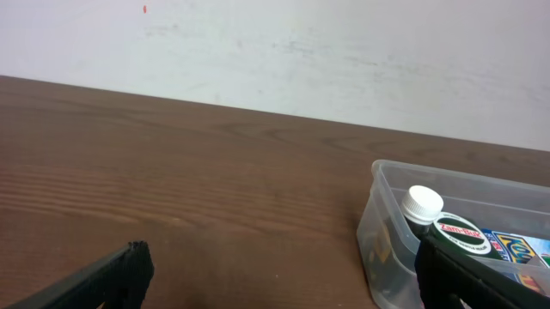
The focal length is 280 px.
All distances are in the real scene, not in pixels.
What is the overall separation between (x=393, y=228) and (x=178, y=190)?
0.260 m

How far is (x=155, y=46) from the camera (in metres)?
0.540

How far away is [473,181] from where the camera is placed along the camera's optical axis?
31.5 centimetres

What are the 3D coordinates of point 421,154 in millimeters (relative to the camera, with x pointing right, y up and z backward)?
(299, 3, -575)

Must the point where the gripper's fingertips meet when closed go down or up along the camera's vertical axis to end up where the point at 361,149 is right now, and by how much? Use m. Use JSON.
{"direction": "up", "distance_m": 0.045}

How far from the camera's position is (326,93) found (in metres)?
0.604

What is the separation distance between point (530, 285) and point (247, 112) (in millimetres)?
502

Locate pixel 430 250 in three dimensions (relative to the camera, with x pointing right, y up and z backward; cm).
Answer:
(4.8, -3.0, -8.6)

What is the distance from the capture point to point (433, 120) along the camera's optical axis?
0.650 meters

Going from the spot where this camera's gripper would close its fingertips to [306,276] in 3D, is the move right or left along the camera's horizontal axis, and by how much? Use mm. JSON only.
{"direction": "right", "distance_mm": 31}

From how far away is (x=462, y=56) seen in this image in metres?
0.575

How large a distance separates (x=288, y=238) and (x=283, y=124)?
0.305 m

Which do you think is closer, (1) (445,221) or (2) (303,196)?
(1) (445,221)

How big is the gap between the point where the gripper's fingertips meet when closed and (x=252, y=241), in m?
0.227

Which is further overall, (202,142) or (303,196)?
(202,142)

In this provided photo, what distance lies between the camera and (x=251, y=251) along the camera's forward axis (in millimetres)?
299

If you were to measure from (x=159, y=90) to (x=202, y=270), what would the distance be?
43.8 centimetres

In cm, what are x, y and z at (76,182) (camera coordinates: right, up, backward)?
(-24.8, -3.3, -34.1)

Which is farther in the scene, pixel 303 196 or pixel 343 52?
pixel 343 52

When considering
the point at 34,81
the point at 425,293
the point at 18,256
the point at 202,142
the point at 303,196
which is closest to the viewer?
the point at 425,293

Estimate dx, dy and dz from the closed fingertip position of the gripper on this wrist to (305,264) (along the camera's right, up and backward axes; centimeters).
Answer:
(3.1, -8.3, -20.2)

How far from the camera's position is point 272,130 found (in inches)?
21.58

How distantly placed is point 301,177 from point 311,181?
0.018m

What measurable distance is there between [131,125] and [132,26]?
7.77 inches

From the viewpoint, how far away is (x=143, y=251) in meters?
0.092

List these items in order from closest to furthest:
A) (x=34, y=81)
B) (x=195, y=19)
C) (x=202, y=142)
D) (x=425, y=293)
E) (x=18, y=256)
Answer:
(x=425, y=293), (x=18, y=256), (x=202, y=142), (x=195, y=19), (x=34, y=81)

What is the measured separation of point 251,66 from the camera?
0.567 meters
